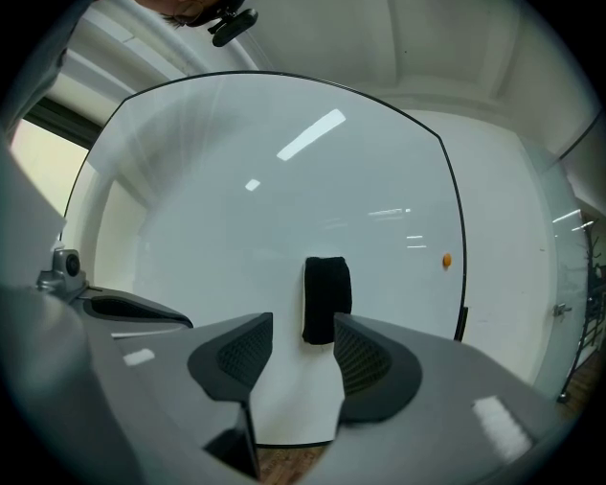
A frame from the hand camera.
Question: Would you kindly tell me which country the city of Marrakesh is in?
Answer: Marrakesh is in Morocco.

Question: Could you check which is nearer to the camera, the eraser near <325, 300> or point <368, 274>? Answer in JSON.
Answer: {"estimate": "eraser near <325, 300>"}

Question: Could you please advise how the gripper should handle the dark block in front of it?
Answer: Please grip it gently by its two sides and keep it level as you move it away.

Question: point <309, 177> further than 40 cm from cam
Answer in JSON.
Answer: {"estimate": false}

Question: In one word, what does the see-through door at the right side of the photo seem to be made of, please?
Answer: Glass

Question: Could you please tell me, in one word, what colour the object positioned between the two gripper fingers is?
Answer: Black

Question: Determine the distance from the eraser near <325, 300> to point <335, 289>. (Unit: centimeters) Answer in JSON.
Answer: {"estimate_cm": 2}

